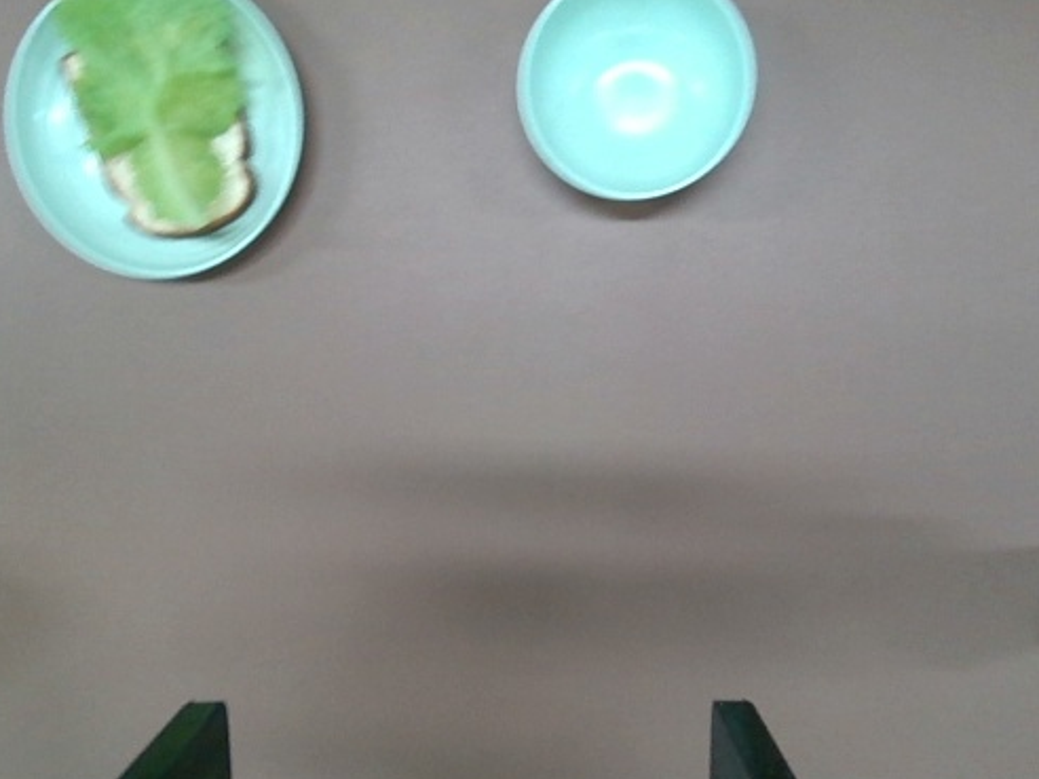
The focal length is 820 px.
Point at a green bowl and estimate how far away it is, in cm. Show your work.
Location: (636, 72)
Edge pixels: (518, 80), (754, 80)
Size in pixels = 754 - 518 = 236 px
Physical size ~ 13.9 cm
Depth = focal length * physical size / size in pixels = 820 * 13.9 / 236 = 48.3 cm
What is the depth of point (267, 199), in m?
0.547
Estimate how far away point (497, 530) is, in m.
0.575
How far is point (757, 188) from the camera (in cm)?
52.9
